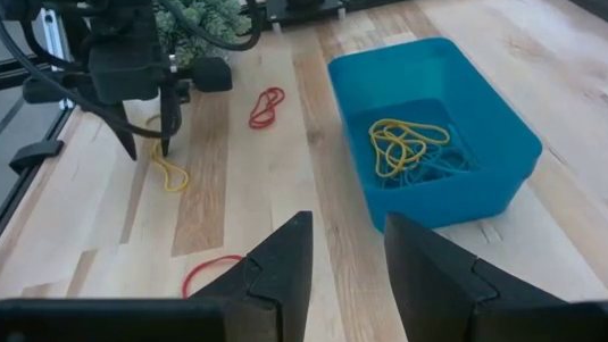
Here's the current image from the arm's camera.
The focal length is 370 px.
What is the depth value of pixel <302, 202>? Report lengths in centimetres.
33.7 centimetres
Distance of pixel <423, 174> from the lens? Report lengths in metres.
0.315 metres
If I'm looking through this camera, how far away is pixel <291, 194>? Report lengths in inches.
13.6 inches
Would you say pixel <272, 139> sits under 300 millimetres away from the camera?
Nope
